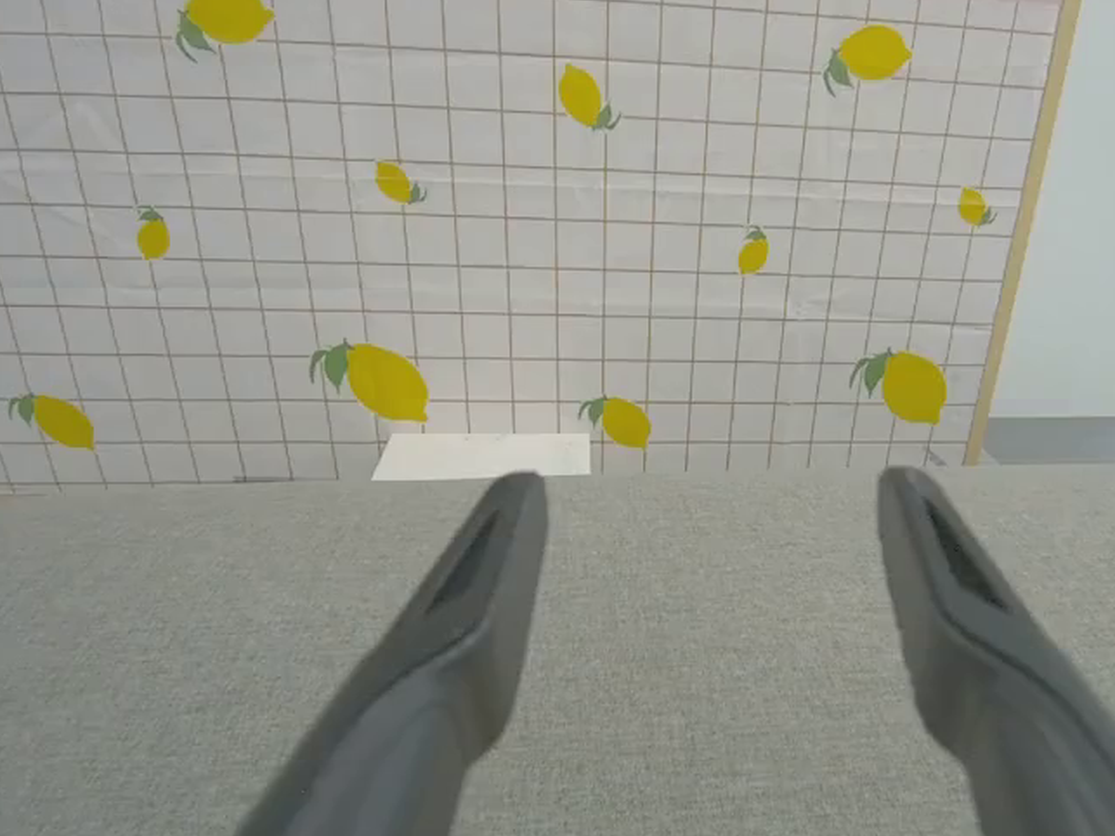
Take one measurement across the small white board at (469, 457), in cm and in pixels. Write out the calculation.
Physical span ≈ 22.2 cm
Opposite edges: (382, 457), (590, 457)
Span in pixels = 590 − 382 = 208 px
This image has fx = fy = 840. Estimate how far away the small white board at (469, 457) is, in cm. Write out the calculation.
Distance = focal length × physical span / span in pixels = 840 × 22.2 / 208 = 89.7 cm
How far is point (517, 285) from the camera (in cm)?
87.5
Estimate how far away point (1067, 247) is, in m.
1.13
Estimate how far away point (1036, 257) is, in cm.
112.2
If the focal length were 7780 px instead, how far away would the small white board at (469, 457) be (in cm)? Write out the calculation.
Distance = focal length × physical span / span in pixels = 7780 × 22.2 / 208 = 830.4 cm
